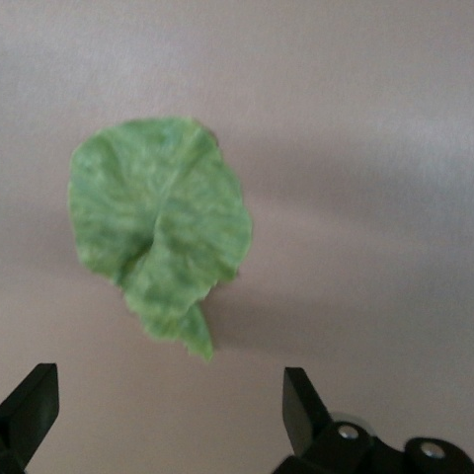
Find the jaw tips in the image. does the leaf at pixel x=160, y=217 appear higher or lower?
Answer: higher
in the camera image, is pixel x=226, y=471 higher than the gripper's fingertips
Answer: no
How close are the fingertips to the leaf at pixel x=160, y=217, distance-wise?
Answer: approx. 9.8 centimeters
